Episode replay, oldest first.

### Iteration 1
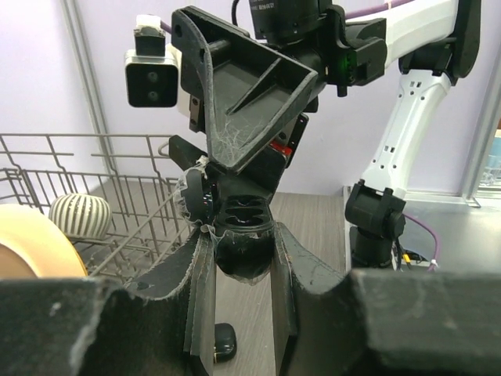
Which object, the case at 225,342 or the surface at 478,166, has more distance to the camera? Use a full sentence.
Between the case at 225,342 and the surface at 478,166, the one lying at greater depth is the surface at 478,166.
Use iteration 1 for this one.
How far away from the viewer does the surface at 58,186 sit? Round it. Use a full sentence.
In camera coordinates, the surface at 58,186 has a depth of 31 inches.
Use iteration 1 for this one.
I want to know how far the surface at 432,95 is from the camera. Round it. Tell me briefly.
The surface at 432,95 is at a depth of 18 inches.

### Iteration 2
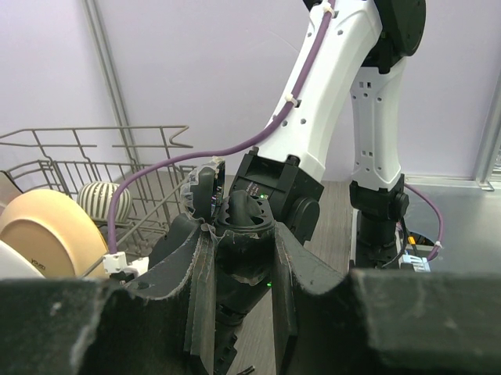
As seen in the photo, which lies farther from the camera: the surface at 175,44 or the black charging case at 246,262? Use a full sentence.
Of the surface at 175,44 and the black charging case at 246,262, the one sitting further away is the surface at 175,44.
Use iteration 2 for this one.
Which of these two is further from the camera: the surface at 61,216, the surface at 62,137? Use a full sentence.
As for the surface at 61,216 and the surface at 62,137, the farther away is the surface at 62,137.
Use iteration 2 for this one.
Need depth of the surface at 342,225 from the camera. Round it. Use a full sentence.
From where the picture was taken, the surface at 342,225 is about 25 inches away.
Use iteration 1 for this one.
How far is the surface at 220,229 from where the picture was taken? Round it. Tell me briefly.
The depth of the surface at 220,229 is 5 inches.
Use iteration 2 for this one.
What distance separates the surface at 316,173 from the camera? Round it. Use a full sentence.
From where the picture was taken, the surface at 316,173 is about 11 inches away.
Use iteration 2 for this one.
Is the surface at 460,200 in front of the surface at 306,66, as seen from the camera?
No
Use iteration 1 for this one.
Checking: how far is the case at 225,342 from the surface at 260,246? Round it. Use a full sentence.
distance from the case at 225,342 to the surface at 260,246 is roughly 13 inches
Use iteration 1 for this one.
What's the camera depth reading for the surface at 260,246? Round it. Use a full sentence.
The distance from the camera to the surface at 260,246 is 5 inches.
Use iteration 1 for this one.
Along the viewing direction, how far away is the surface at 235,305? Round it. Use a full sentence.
The camera is separated from the surface at 235,305 by 19 inches.
